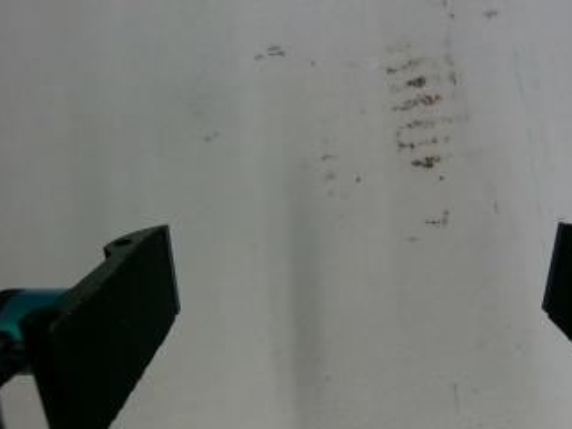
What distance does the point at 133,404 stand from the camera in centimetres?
21.0

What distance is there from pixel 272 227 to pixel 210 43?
0.11 meters

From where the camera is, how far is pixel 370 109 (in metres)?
0.21

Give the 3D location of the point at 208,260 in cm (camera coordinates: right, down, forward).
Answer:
(-4.1, 2.4, 21.2)

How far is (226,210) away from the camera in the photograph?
212 mm

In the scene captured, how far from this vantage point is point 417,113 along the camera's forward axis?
8.35 inches

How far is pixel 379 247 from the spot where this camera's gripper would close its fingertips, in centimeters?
10.5

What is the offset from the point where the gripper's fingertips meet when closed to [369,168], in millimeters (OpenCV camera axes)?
(28, -31, 100)

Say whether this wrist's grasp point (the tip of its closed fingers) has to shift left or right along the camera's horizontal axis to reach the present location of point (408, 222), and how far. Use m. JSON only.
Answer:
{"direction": "right", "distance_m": 0.050}

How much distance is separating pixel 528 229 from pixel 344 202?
0.11m

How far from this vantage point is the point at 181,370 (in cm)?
21.0

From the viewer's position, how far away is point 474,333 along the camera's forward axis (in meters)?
0.21

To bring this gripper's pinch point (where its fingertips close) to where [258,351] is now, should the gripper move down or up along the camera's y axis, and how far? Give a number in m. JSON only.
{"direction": "down", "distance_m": 0.067}

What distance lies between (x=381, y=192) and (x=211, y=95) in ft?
0.35

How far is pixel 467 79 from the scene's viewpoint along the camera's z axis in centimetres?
21.2

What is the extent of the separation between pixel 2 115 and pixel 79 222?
70 mm

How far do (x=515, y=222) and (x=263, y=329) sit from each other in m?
0.15

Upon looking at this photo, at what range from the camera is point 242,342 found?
21.0 cm

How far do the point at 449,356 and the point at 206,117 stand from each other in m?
0.19

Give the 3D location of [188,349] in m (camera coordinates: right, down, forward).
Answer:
(-0.051, 0.072, 0.210)

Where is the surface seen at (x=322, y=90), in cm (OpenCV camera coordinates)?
(2.0, -6.9, 21.3)

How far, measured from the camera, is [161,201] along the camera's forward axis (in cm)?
21.3
